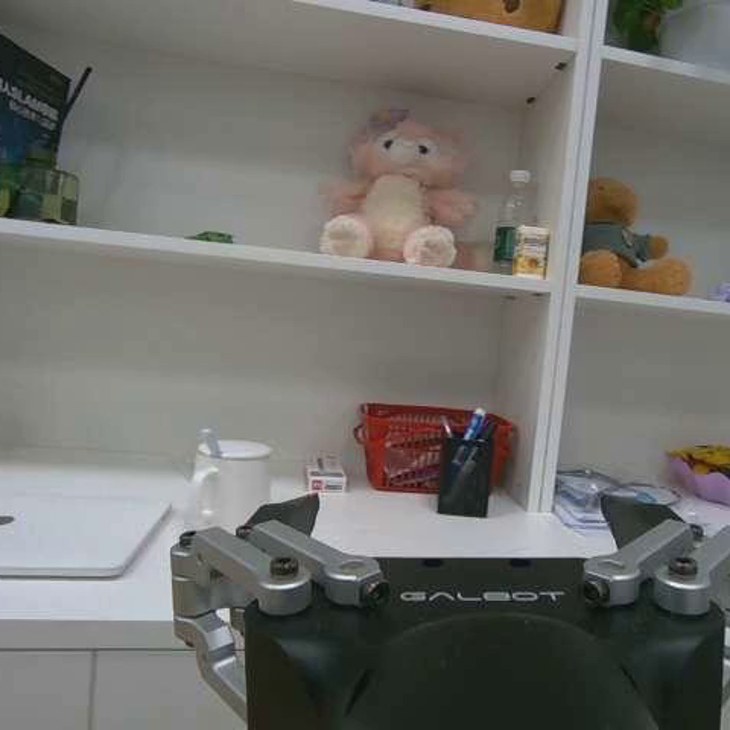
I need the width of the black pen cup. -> 2.7 inches.
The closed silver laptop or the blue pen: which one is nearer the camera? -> The closed silver laptop.
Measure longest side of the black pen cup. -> 4.2 inches.
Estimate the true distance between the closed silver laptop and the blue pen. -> 21.6 inches.
